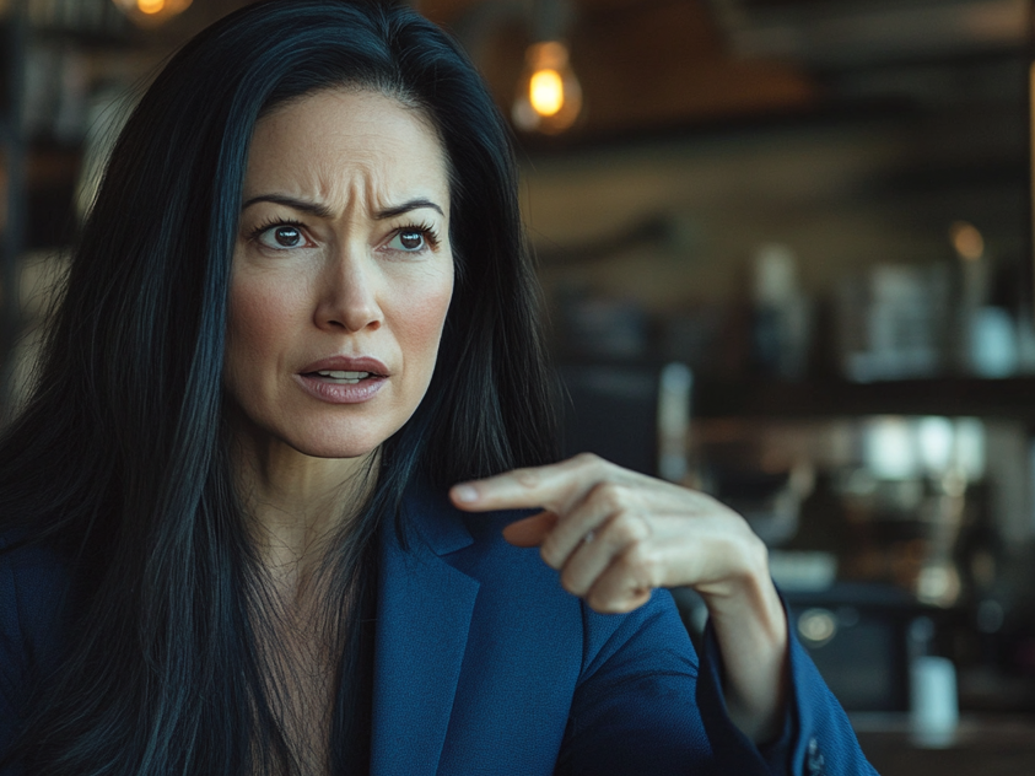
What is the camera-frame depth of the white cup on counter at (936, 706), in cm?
293.4
